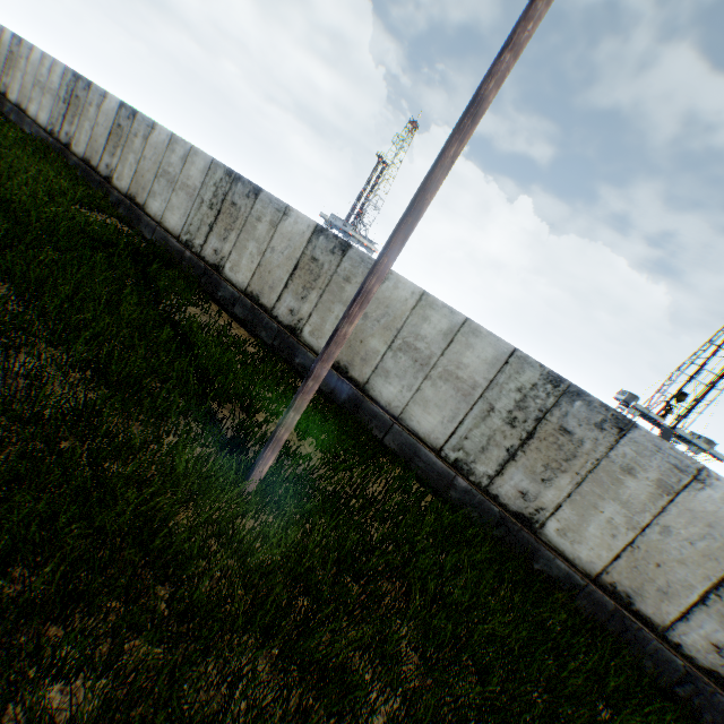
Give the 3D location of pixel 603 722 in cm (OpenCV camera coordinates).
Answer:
(334, 498, 501)

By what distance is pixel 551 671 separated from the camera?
534 cm

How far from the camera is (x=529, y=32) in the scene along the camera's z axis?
3.65 m

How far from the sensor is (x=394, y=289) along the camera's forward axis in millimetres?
8875

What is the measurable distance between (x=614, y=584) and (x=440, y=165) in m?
7.97

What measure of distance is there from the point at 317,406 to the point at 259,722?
6038 millimetres

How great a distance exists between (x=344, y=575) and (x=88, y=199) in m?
14.7

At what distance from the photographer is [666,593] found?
21.2ft

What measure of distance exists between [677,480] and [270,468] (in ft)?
23.2

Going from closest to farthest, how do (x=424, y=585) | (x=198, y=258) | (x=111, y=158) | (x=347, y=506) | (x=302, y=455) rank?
(x=424, y=585)
(x=347, y=506)
(x=302, y=455)
(x=198, y=258)
(x=111, y=158)

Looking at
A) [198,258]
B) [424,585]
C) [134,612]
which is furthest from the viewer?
[198,258]

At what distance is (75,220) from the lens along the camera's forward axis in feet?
33.0

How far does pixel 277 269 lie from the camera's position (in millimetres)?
10484

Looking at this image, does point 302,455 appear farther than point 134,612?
Yes

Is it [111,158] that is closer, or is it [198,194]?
[198,194]

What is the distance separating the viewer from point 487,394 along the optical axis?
788 cm

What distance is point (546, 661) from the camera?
5.24 metres

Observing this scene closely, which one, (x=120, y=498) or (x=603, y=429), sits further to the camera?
(x=603, y=429)

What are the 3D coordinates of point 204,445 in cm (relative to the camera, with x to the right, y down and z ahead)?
(-241, 127, 553)

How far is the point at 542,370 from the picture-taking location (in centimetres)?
742

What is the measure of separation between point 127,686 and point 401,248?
4.52 m

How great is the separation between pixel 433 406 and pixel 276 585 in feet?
17.5

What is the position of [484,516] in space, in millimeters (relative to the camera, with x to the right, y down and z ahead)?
(2601, 3273, 7672)
